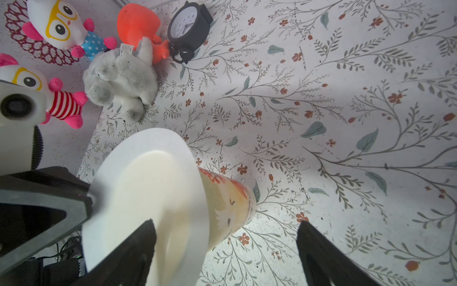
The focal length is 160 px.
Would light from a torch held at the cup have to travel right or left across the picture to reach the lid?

left

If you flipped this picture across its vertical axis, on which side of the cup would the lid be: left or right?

right

